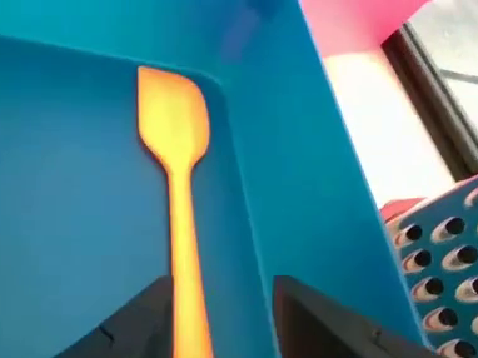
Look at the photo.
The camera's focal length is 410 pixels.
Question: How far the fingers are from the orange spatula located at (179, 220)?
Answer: ~0.077m

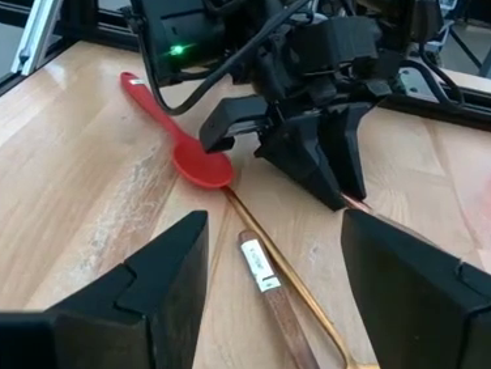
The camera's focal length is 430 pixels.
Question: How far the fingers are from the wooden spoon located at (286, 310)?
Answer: ~0.157m

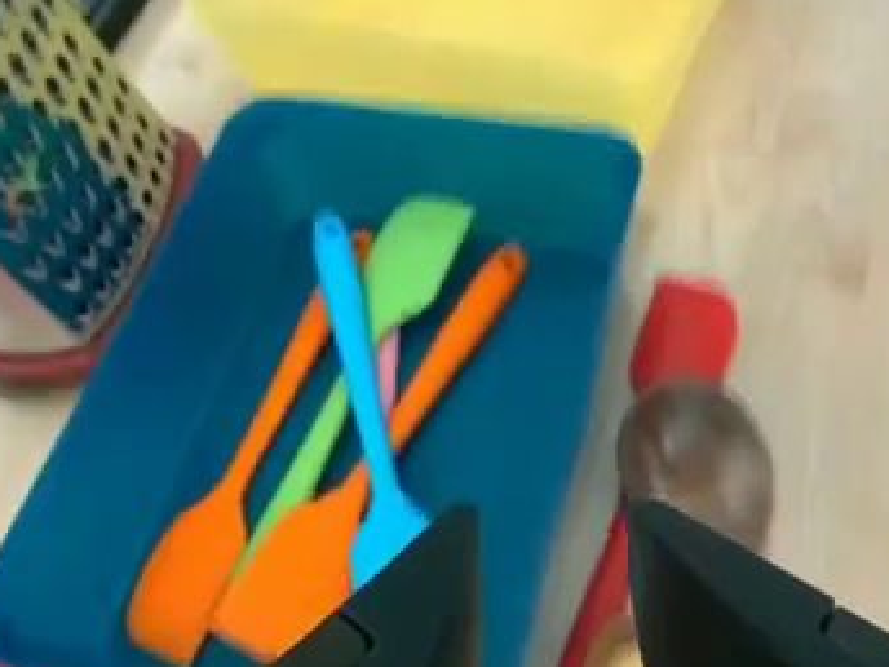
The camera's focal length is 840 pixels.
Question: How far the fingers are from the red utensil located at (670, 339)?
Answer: ~0.259m

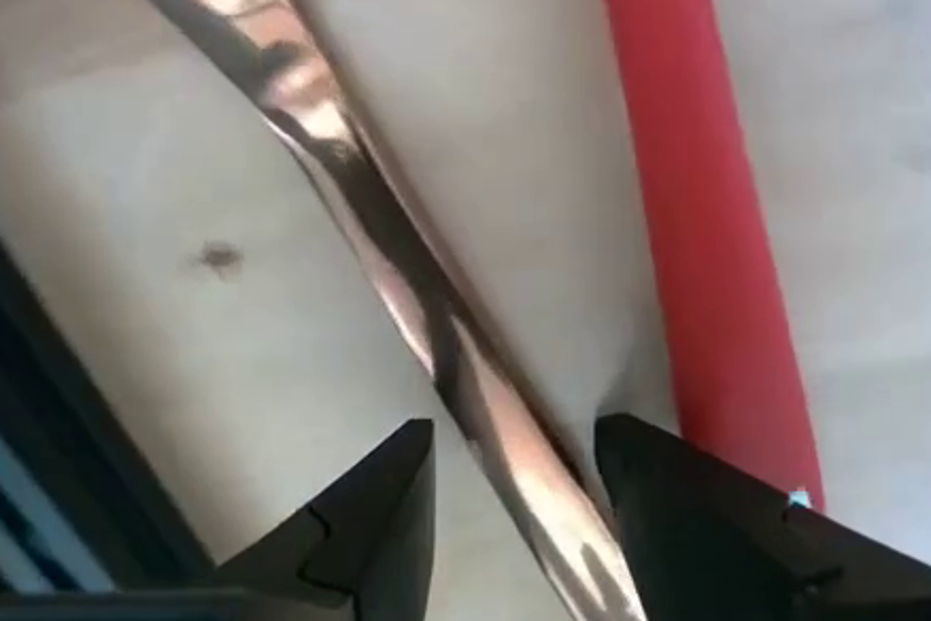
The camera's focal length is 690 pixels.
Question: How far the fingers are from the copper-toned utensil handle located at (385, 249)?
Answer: ~0.038m

